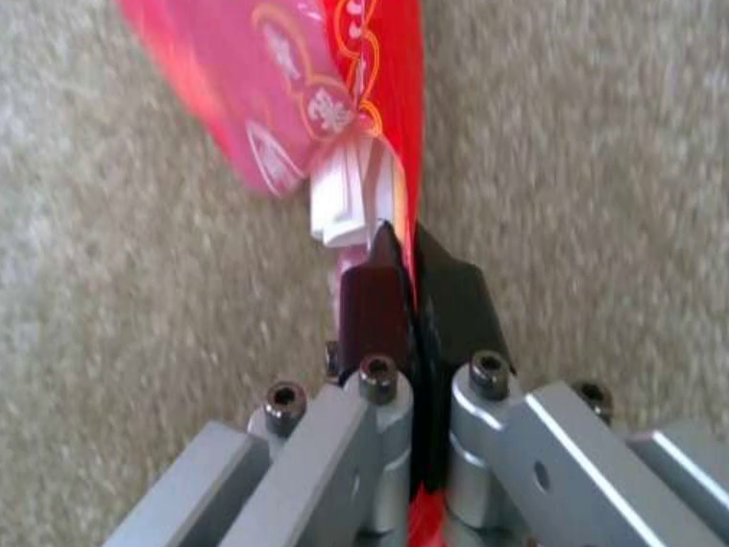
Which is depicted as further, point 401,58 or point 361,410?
point 401,58

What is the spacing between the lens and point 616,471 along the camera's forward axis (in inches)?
2.63

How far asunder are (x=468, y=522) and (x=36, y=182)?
160mm

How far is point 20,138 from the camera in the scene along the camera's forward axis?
16.5 centimetres

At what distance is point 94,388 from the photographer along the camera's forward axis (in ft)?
0.434

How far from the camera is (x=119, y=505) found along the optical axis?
0.402ft

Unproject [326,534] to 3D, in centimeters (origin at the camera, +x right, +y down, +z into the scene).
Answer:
(-0.6, 2.9, 7.0)

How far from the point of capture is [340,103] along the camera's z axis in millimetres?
139

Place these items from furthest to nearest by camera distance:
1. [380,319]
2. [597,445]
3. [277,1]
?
[277,1]
[380,319]
[597,445]

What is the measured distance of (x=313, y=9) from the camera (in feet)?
0.442

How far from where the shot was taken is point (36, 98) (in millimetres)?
169

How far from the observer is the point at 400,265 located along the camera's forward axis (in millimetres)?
122

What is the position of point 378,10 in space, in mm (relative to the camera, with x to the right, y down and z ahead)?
(4, -56, 130)

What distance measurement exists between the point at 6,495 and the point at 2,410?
0.019 meters

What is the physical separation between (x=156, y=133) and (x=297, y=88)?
54 mm

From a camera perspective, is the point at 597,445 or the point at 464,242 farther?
the point at 464,242

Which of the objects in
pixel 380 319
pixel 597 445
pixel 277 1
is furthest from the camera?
pixel 277 1

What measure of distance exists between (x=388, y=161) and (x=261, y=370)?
2.27 inches

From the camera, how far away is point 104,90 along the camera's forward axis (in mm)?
165

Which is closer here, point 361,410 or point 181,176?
point 361,410

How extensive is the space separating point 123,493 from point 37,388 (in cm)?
3.9

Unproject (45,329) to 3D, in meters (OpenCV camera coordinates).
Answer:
(-0.098, 0.013, 0.140)

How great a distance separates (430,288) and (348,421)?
41 millimetres
